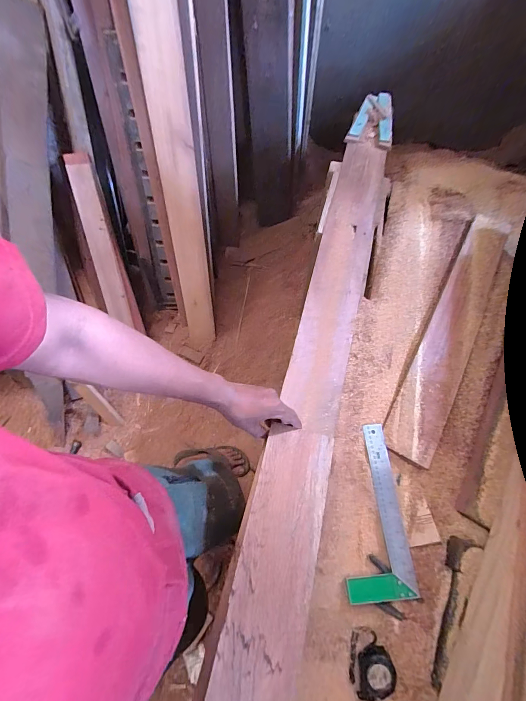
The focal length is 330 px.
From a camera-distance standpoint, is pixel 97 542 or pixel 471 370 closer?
pixel 97 542

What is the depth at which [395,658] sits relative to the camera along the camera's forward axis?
1.894 feet

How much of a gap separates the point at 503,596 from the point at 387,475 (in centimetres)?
26.0

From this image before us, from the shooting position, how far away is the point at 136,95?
98.0 cm

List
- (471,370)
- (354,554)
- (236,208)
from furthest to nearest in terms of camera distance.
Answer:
(236,208) > (471,370) > (354,554)

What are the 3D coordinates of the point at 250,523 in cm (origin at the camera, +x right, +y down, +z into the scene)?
(-1.9, 26.0, 50.0)

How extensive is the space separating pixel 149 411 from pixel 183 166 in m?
0.951

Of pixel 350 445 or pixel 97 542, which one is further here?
pixel 350 445

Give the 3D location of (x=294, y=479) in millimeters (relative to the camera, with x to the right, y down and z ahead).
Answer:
(50, 207, 533)

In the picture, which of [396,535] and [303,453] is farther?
[396,535]

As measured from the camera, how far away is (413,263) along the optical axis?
3.193 ft

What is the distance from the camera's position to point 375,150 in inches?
45.70

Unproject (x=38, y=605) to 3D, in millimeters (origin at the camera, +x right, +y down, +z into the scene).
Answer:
(-129, 146, 190)

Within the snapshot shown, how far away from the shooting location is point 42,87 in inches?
44.43

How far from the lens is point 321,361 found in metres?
0.754

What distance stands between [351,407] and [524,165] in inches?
77.39

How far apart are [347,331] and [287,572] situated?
1.674 ft

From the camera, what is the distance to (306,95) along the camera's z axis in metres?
1.425

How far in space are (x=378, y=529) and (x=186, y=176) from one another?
1.141m

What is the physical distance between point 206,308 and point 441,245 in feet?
3.205

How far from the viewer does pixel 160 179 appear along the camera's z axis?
3.733 ft

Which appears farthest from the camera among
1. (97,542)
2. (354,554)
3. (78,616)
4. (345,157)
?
(345,157)

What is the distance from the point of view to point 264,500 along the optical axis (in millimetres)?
515
